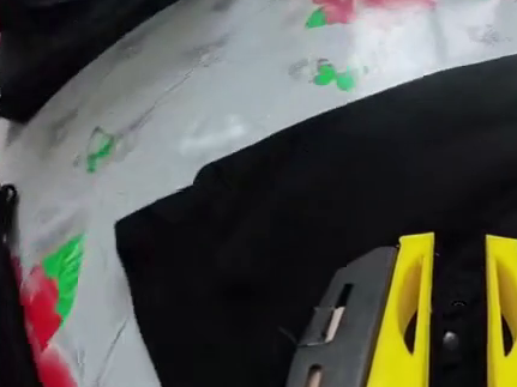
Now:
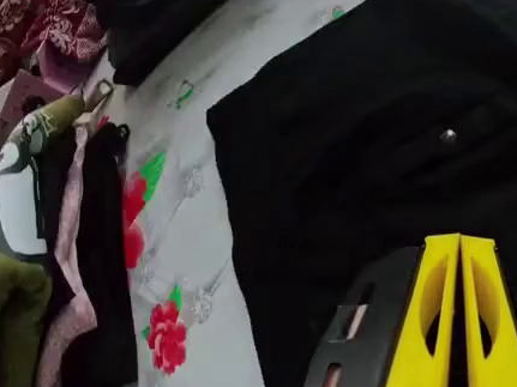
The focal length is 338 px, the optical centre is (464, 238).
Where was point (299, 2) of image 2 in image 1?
[265, 42]
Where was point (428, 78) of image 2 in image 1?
[471, 184]
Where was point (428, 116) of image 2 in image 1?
[480, 230]
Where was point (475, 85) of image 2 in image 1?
out of view
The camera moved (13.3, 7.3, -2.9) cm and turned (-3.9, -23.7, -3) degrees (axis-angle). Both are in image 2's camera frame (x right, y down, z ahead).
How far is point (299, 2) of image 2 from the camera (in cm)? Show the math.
Match in image 1: (265, 42)
Lens distortion: too large to triangulate
Depth ≈ 30.9 cm
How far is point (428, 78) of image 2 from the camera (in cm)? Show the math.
Match in image 1: (471, 184)
Lens distortion: too large to triangulate
Depth ≈ 24.7 cm
